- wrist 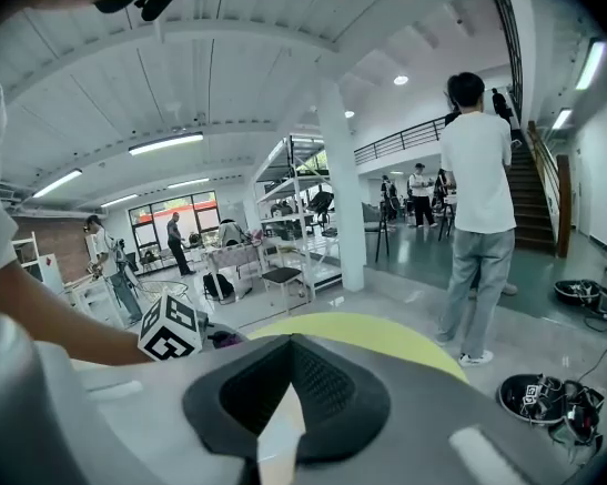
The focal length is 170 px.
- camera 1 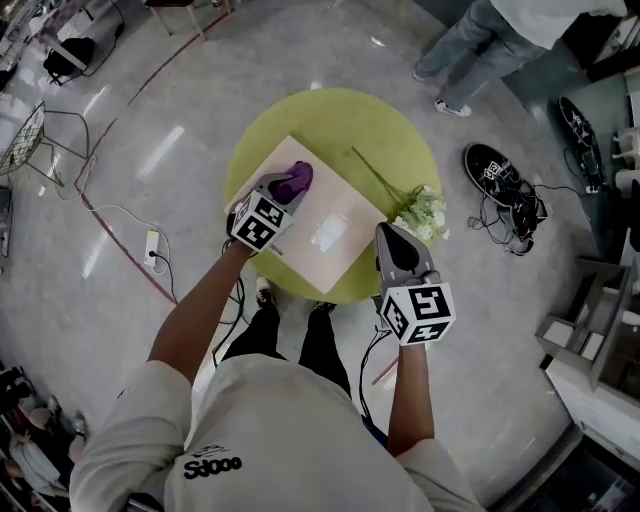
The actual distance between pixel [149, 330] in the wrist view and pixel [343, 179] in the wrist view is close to 1.9 m.
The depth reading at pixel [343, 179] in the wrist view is 1.8 m.
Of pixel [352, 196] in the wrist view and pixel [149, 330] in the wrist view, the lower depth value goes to pixel [149, 330] in the wrist view.
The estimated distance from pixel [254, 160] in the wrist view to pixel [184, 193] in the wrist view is 2.4 m.
